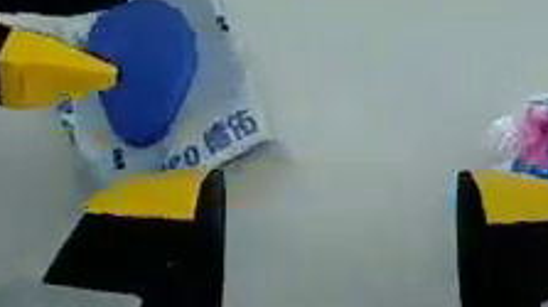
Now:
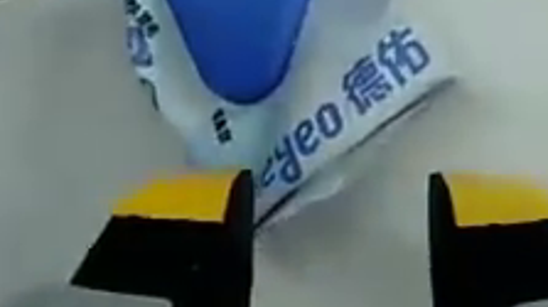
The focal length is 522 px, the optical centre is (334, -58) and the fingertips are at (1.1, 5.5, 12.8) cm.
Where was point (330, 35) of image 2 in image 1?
[200, 107]
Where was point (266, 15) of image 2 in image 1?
[161, 89]
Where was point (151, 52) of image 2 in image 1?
[72, 104]
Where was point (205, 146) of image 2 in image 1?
[105, 171]
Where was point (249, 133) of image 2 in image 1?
[137, 163]
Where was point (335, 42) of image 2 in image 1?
[202, 111]
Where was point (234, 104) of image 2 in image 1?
[130, 145]
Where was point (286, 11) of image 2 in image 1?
[175, 89]
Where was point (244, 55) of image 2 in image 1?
[142, 113]
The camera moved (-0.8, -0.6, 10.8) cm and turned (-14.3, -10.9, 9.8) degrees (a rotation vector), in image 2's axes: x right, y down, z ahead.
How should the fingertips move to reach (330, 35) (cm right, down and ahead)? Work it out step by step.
Match in image 1: (200, 107)
Lens distortion: too large to triangulate
Depth by eye ≈ 17.8 cm
Right of the camera = (x − centre x) × depth / focal length = (330 − 334) × 17.8 / 522 = -0.1 cm
Down from the camera = (y − centre y) × depth / focal length = (35 − (-58)) × 17.8 / 522 = 3.2 cm
Offset = (right, down, depth) − fingertips = (-0.1, 3.2, 17.8) − (1.1, 5.5, 12.8) = (-1.2, -2.3, 5.0) cm
Is that point where the fingertips would close? no
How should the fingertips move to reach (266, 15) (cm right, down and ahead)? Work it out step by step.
Match in image 1: (161, 89)
Lens distortion: too large to triangulate
Depth by eye ≈ 19.8 cm
Right of the camera = (x − centre x) × depth / focal length = (266 − 334) × 19.8 / 522 = -2.6 cm
Down from the camera = (y − centre y) × depth / focal length = (15 − (-58)) × 19.8 / 522 = 2.8 cm
Offset = (right, down, depth) − fingertips = (-2.6, 2.8, 19.8) − (1.1, 5.5, 12.8) = (-3.7, -2.7, 7.0) cm
Is that point where the fingertips would close? no
